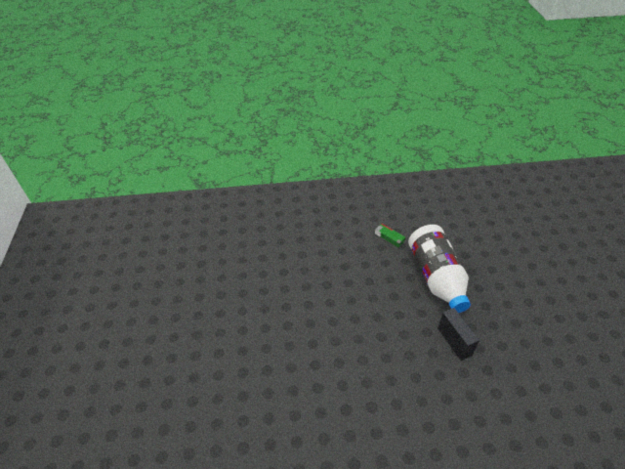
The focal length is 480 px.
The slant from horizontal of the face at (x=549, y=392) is 0 deg.
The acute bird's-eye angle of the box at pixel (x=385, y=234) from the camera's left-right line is 42 deg.
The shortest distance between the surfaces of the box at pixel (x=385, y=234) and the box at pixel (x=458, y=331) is 17 centimetres.
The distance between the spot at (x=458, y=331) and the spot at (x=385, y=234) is 24 centimetres.
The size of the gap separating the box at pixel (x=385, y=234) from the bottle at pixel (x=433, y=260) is 2 centimetres.
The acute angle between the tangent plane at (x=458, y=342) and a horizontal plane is 89 deg.
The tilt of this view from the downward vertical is 42 deg.
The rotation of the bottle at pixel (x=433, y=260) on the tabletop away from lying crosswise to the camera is 78 deg.
